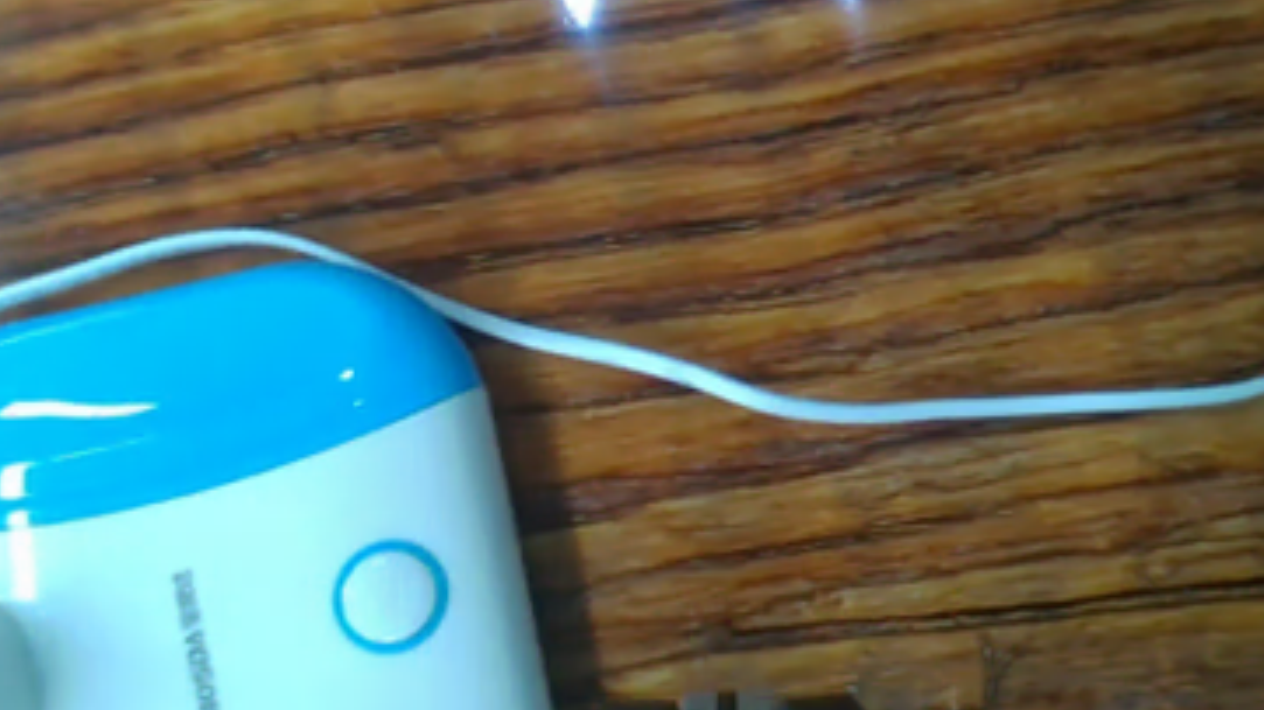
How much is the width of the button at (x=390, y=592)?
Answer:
The button at (x=390, y=592): about 2.5 cm.
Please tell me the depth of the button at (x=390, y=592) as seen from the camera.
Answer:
Around 37.0 cm.
